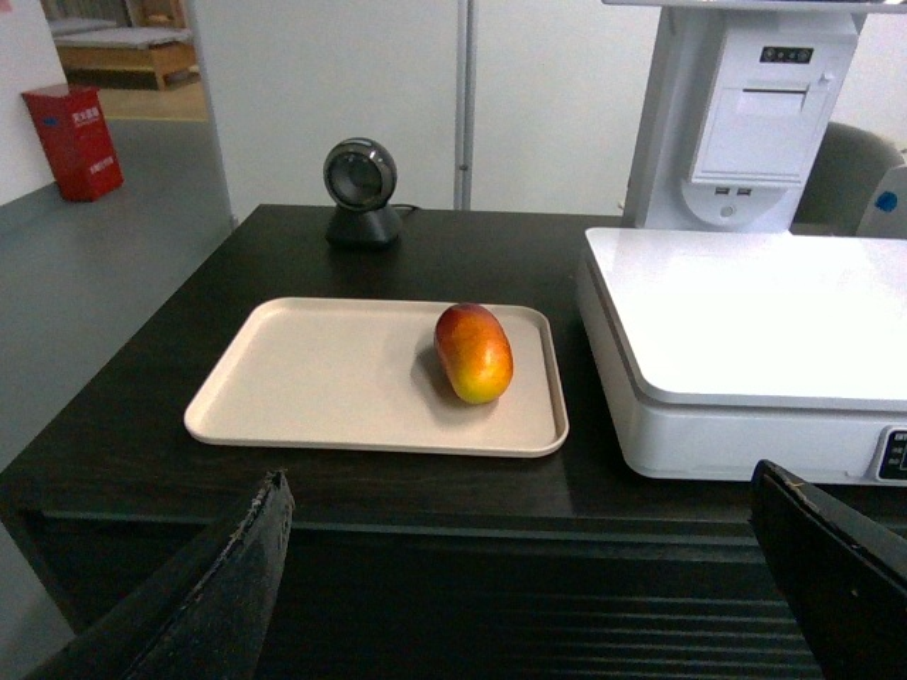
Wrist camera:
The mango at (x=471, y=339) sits 46.6 centimeters from the camera.
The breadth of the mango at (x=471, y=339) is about 5.7 centimeters.
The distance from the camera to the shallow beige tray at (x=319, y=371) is 51.3 centimeters.
